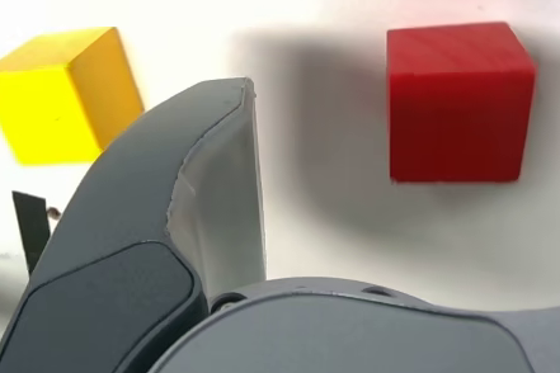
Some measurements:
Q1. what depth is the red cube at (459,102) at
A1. Roughly 144 millimetres

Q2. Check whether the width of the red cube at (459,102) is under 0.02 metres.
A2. No

